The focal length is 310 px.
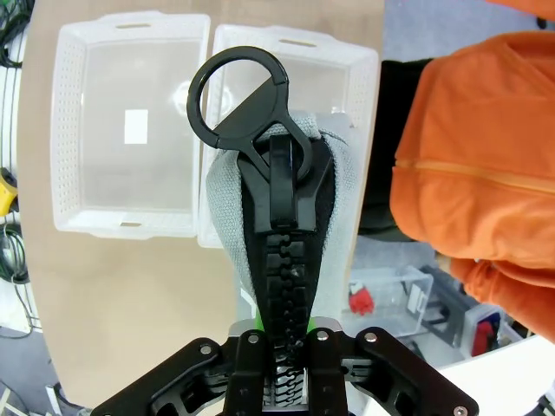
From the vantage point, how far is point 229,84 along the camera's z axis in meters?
0.425

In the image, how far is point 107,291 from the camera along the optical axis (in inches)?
18.87

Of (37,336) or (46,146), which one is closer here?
(46,146)

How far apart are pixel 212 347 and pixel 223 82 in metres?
0.398

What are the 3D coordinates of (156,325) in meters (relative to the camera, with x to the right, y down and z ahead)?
(-0.218, 0.201, 0.509)

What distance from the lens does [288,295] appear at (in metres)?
0.102

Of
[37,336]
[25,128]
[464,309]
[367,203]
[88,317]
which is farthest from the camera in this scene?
[37,336]

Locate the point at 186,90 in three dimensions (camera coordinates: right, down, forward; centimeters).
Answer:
(-13.2, -17.5, 41.7)

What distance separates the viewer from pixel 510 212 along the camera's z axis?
13.99 inches

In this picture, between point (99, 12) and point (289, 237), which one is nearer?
point (289, 237)

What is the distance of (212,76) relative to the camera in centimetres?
36.7

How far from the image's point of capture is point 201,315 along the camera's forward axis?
0.516m

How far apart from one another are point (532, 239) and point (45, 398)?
267.5 cm

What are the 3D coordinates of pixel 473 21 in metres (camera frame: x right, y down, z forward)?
(1.084, -1.066, 1.280)

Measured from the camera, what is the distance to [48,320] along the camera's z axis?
47.5 centimetres

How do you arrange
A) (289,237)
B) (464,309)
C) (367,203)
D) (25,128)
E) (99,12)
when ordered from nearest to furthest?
(289,237)
(99,12)
(25,128)
(367,203)
(464,309)

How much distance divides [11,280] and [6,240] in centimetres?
9.4

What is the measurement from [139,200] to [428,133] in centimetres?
48.1

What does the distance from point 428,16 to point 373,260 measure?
1305 millimetres

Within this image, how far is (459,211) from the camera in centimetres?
44.5

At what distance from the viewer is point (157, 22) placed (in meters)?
0.332

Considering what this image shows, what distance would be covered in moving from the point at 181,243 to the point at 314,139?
414 millimetres

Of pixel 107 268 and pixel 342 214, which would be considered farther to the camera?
pixel 107 268
